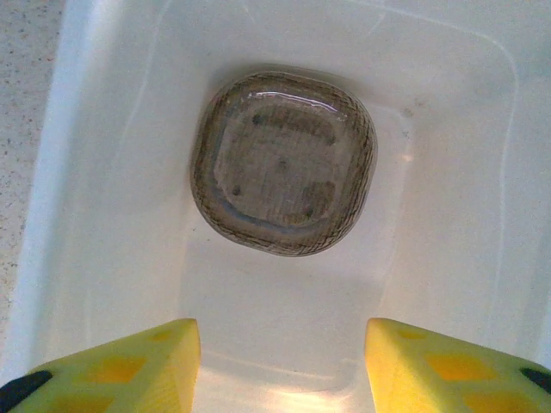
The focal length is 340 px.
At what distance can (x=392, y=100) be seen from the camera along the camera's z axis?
28.8cm

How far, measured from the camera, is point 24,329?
0.479 ft

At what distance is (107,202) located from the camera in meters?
0.18

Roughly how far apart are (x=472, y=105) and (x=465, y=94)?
11mm

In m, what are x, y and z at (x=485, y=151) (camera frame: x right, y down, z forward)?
(0.144, -0.040, 0.230)

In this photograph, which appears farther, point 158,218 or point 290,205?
point 290,205

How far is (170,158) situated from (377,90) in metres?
0.18

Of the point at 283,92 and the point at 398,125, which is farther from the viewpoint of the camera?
the point at 398,125

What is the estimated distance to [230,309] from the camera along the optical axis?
0.32 m

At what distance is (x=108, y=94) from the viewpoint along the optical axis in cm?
15.5

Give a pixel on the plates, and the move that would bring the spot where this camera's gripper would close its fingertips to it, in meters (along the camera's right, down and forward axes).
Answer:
(284, 164), offset (0.005, -0.074, 0.202)

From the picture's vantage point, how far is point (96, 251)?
182 mm

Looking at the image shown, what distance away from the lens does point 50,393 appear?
59 mm

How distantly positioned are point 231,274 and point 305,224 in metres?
0.09

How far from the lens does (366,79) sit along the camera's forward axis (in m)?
0.27

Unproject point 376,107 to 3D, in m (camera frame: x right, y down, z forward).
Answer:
(0.091, -0.093, 0.306)

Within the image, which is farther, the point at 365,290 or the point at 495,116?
the point at 365,290

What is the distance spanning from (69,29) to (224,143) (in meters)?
0.16
